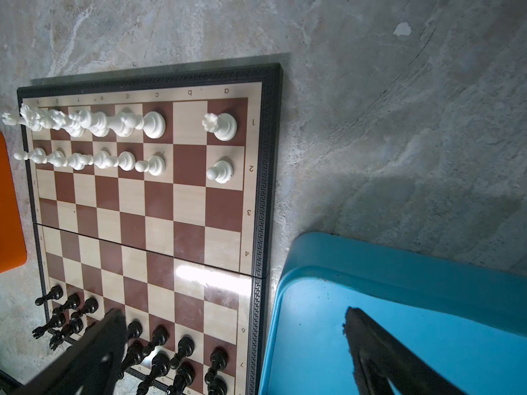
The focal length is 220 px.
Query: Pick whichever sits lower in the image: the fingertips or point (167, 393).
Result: point (167, 393)
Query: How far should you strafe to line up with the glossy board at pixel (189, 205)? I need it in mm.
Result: left by 35mm
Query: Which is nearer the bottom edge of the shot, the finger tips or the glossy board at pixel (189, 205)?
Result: the finger tips
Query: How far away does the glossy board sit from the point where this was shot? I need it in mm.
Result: 187mm
